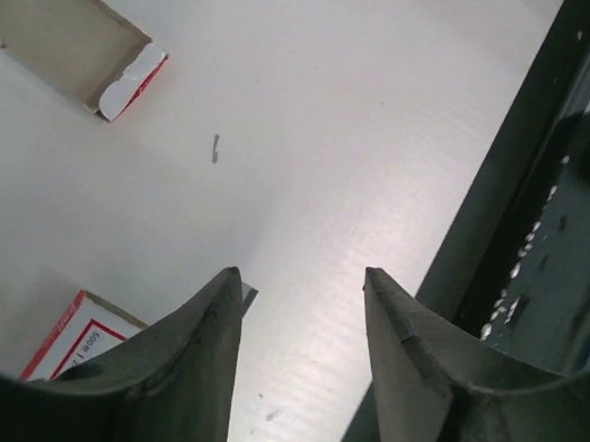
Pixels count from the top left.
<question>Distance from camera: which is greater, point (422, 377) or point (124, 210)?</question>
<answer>Point (124, 210)</answer>
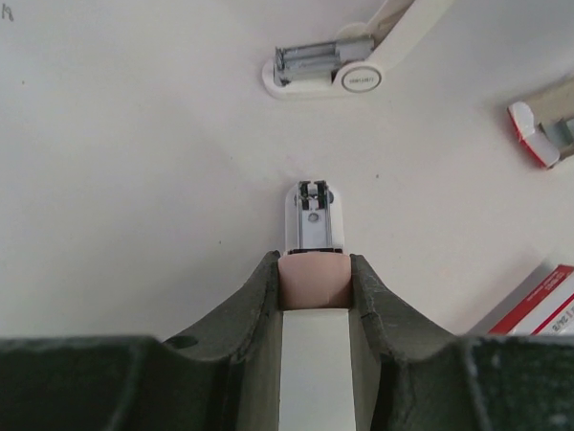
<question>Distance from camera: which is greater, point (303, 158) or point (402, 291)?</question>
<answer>Point (303, 158)</answer>
